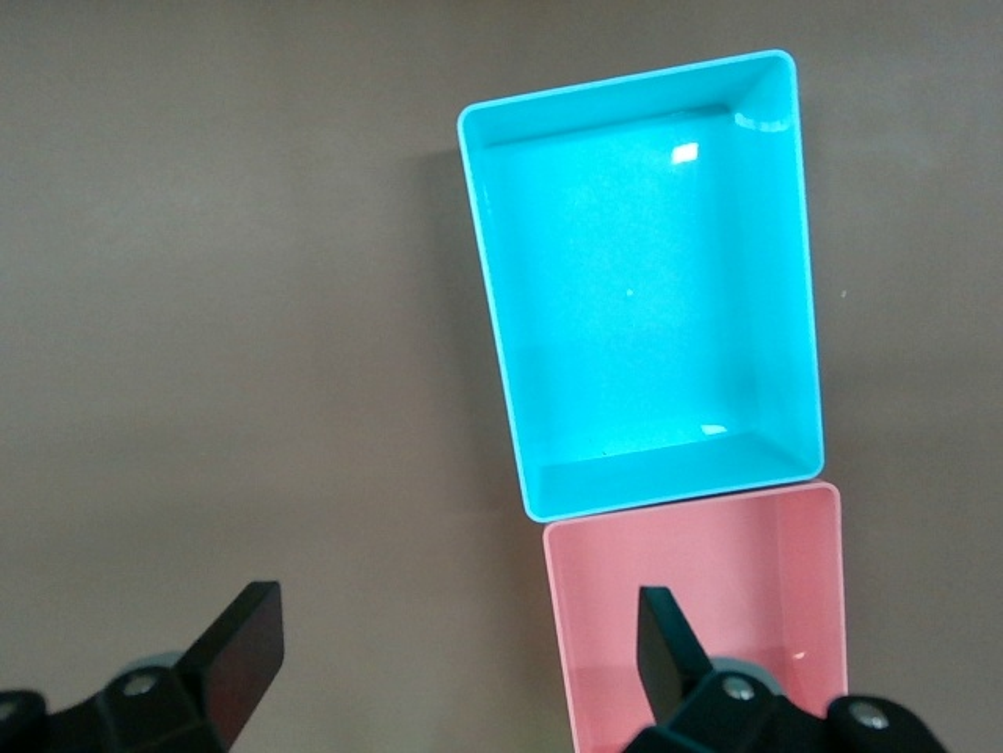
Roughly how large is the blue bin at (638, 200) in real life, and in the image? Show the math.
Actual span: about 32.3 cm
Edge pixels: (622, 77), (697, 497)
Apparent span = sqrt((697 - 622)^2 + (497 - 77)^2) = 427 px
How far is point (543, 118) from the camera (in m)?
0.48
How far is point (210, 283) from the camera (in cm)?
55.7
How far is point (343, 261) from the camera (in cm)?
55.2
